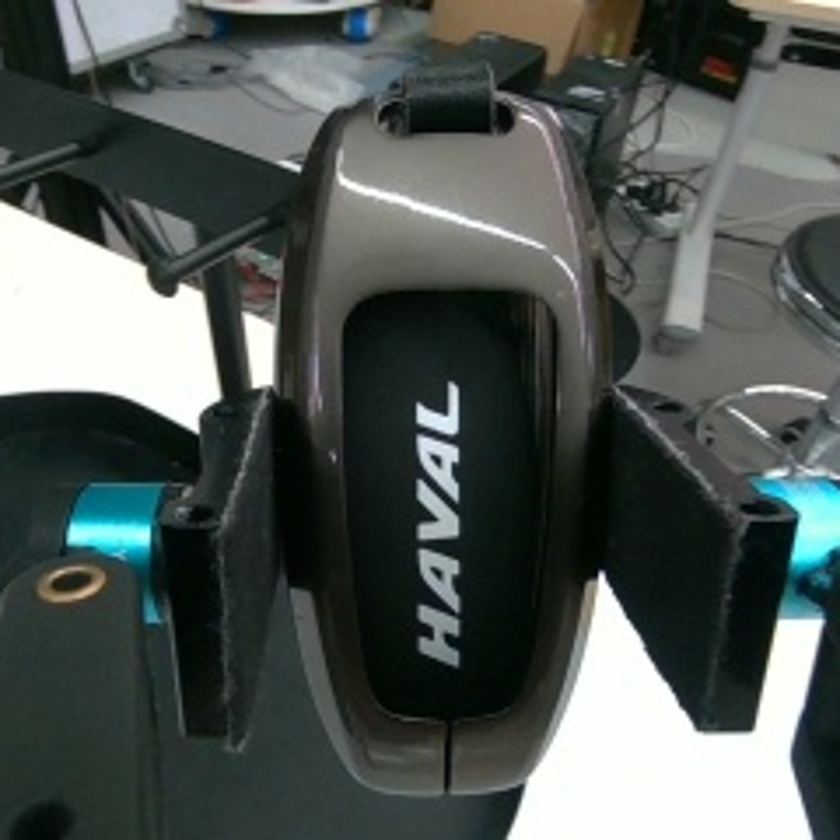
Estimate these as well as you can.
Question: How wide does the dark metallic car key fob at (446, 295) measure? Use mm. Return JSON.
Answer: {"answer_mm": 38}

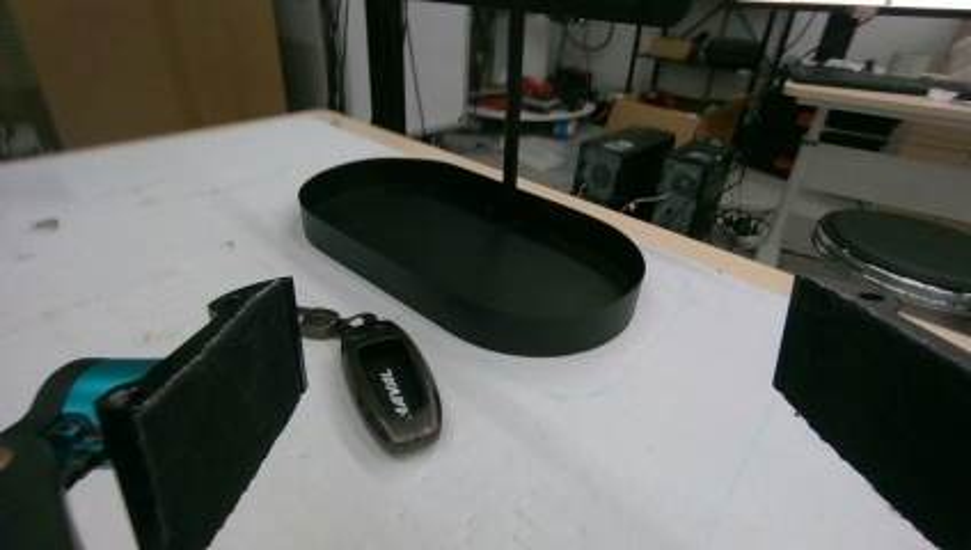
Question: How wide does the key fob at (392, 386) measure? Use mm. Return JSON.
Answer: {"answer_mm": 39}

